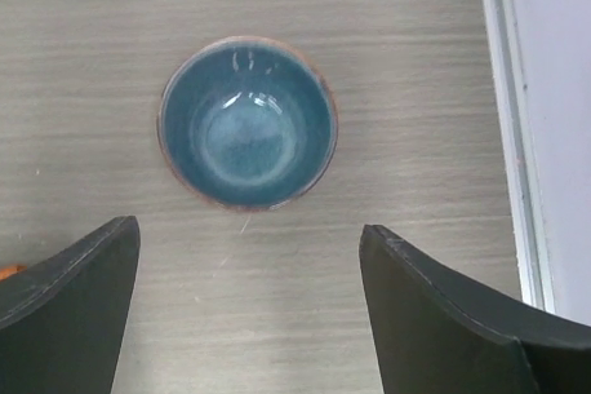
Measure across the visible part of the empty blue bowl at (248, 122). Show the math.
True size ~ 14.1 cm
Edges: (184, 62), (310, 189)
Size in pixels = sqrt((310 - 184)**2 + (189 - 62)**2) = 179 px
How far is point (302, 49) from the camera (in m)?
0.48
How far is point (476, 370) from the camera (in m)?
0.07
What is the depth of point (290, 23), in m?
0.48
